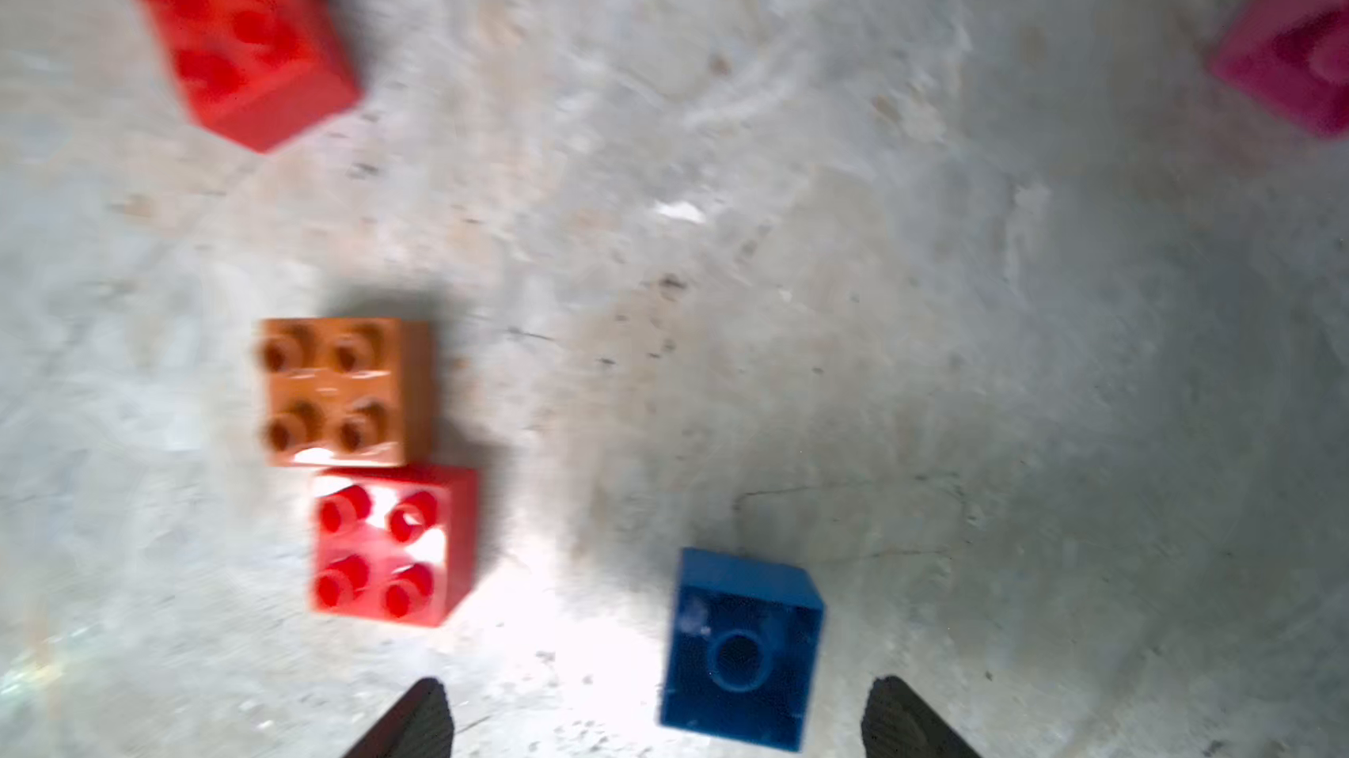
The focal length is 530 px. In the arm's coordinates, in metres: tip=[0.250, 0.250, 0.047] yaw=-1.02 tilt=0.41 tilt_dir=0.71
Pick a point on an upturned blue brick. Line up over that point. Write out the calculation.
Upturned blue brick: at (742, 650)
Where the gripper would land: (659, 605)
Gap right in the picture: about 0.019 m
Gap up in the picture: about -0.001 m
Picture right, in the arm's axes = (cos(yaw), sin(yaw)) = (cos(-1.02), sin(-1.02)) = (0.523, -0.852)
Picture up, in the arm's axes = (-sin(yaw), cos(yaw)) = (0.852, 0.523)
Move = gap right * picture right + gap up * picture up = 0.019 * (0.523, -0.852) + (-0.001) * (0.852, 0.523) = (0.009, -0.017) m
Goal = tip + move = (0.250, 0.250) + (0.009, -0.017) = (0.259, 0.233) m
Distance to move = sqrt(0.009^2 + (-0.017)^2) = 0.019 m
Lined up before moving (within 0.02 m)? 0.019 < 0.02, so yes
